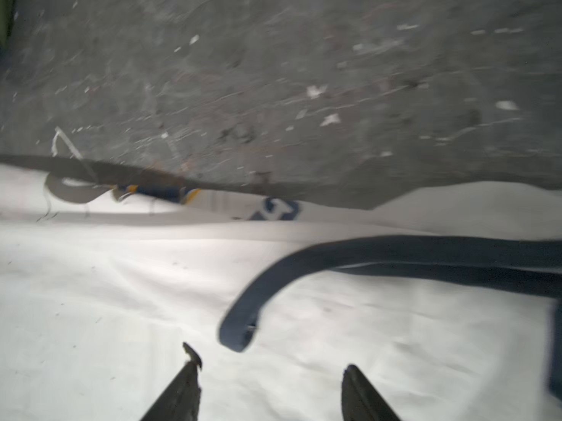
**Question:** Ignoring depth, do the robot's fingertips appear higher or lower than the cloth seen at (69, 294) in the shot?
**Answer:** lower

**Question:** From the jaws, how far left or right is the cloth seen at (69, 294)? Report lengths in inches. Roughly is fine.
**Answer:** 7in to the left

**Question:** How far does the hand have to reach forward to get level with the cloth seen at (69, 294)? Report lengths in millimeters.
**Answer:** about 119mm

